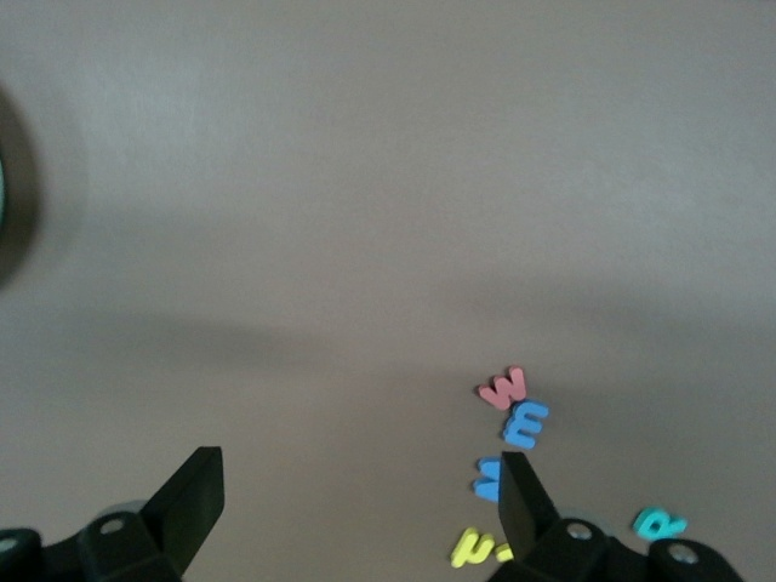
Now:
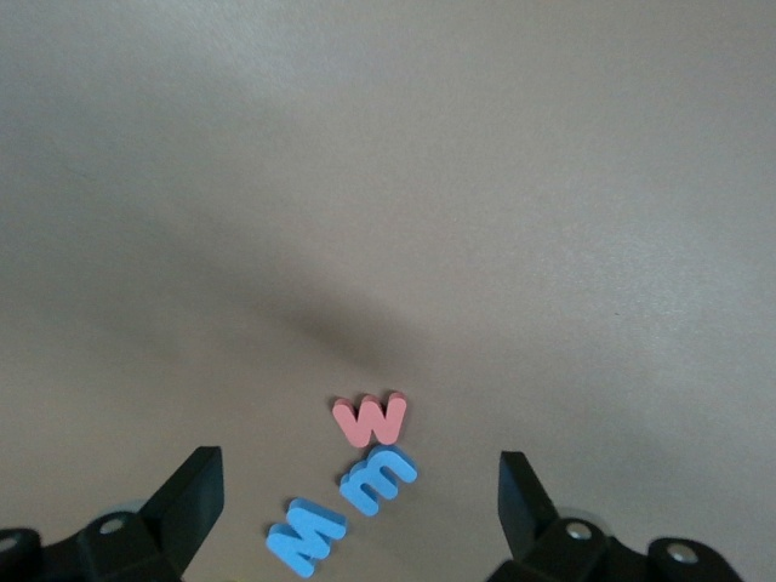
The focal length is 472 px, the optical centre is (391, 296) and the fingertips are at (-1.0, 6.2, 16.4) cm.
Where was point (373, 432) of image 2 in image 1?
[510, 396]
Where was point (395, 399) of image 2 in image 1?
[513, 370]
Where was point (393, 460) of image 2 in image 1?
[529, 407]
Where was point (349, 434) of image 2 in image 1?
[496, 404]
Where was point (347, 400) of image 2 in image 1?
[485, 384]
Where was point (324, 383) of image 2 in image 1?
[464, 380]
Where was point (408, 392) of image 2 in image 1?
[518, 362]
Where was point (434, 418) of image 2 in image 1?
[542, 371]
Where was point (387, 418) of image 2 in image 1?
[514, 384]
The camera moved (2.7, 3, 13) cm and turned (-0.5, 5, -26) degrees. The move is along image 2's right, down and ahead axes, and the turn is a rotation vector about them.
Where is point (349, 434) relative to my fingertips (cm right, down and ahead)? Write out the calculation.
In image 1: (496, 404)
Lens distortion: small
Corrected for the turn = (496, 404) rotated by (0.5, -5, 26) degrees = (399, 424)
Shift in x = 399 - 349 = 50 px
Pixels from centre = 399 - 391 = 8 px
Depth = (focal length * move right - pixels from centre * move ahead) / shift = (472 * 2.7 - 8 * 13) / 50 = (1274.4 - 104) / 50 = 1170.4 / 50 = 23.4 cm
Right of the camera = (x - centre x) * depth / focal length = (349 - 391) * 23.4 / 472 = -2.1 cm
Down from the camera = (y - centre y) * depth / focal length = (434 - 296) * 23.4 / 472 = 6.8 cm
Offset = (right, down, depth) - fingertips = (-2.1, 6.8, 23.4) - (-1.0, 6.2, 16.4) = (-1.1, 0.6, 7.0) cm
Would the fingertips close on that exact spot? no
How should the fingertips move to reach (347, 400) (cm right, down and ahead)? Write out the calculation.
In image 1: (485, 384)
Lens distortion: small
Corrected for the turn = (485, 384) rotated by (0.5, -5, 26) degrees = (398, 402)
Shift in x = 398 - 347 = 51 px
Pixels from centre = 398 - 391 = 7 px
Depth = (focal length * move right - pixels from centre * move ahead) / shift = (472 * 2.7 - 7 * 13) / 51 = (1274.4 - 91) / 51 = 1183.4 / 51 = 23.2 cm
Right of the camera = (x - centre x) * depth / focal length = (347 - 391) * 23.2 / 472 = -2.2 cm
Down from the camera = (y - centre y) * depth / focal length = (400 - 296) * 23.2 / 472 = 5.1 cm
Offset = (right, down, depth) - fingertips = (-2.2, 5.1, 23.2) - (-1.0, 6.2, 16.4) = (-1.2, -1.1, 6.8) cm
Would the fingertips close on that exact spot? no
